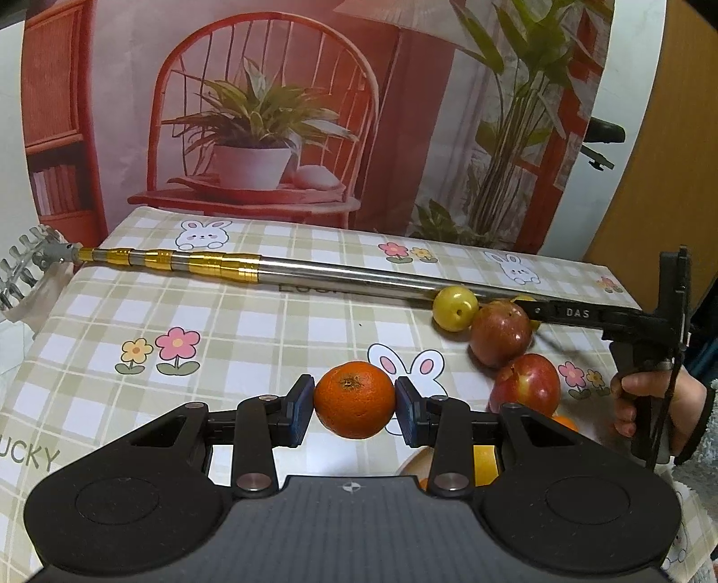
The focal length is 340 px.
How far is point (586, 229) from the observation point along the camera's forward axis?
3.535ft

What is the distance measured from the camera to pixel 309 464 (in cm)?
21.4

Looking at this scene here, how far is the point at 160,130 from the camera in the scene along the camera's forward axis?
18.48 inches

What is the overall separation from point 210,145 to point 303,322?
415 millimetres

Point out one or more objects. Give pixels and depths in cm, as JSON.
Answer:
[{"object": "telescopic pole", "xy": [314, 275], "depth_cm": 34.5}, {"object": "tablecloth", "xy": [251, 328], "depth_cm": 30.1}, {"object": "mandarin", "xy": [354, 399], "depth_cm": 13.0}]

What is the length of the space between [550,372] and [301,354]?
0.21 m

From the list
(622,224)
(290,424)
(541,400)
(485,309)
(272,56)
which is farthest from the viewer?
(622,224)

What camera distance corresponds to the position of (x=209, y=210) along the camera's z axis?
595 mm

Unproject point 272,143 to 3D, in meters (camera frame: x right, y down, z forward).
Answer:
(-0.143, -0.286, 0.540)

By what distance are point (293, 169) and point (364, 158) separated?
0.14 metres

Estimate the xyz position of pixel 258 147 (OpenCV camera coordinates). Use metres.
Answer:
(-0.167, -0.280, 0.538)

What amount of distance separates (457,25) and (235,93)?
413 millimetres

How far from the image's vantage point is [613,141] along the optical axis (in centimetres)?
68.0

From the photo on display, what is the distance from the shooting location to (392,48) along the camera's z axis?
450 millimetres

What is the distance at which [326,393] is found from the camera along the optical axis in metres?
0.14

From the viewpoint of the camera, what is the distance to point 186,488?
53 millimetres

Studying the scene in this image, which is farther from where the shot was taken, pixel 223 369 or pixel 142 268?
pixel 142 268

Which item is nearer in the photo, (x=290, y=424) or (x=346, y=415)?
(x=290, y=424)
